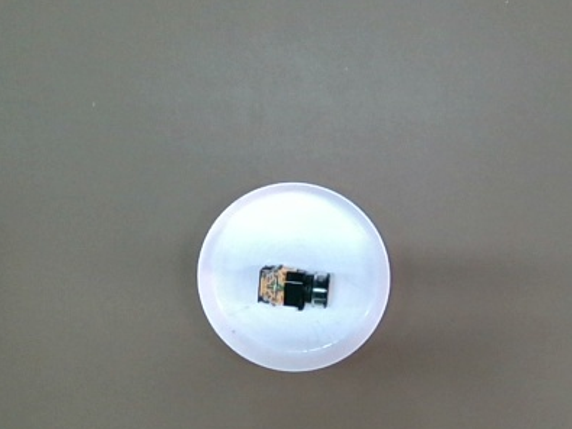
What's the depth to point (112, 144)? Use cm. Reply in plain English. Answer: Seen from the camera, point (112, 144) lies at a depth of 56.4 cm.
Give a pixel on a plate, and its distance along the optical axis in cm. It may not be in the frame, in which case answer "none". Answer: (299, 221), 55.0 cm
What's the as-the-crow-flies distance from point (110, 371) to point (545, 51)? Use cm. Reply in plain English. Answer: A string stretched from point (110, 371) to point (545, 51) would measure 53.1 cm.
